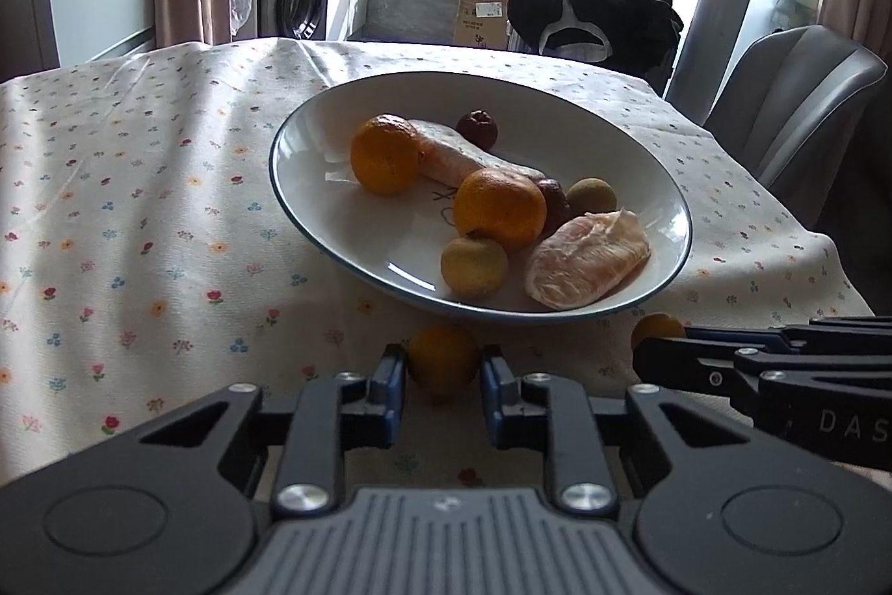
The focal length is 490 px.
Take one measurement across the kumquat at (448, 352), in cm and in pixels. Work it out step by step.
Real size ≈ 2.3 cm
Endpoints: (416, 382), (469, 333)
Size in the image = √((469 − 416)² + (382 − 333)²) = 72 px
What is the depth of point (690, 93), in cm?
116.7
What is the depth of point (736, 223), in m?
0.30
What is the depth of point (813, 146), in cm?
70.0
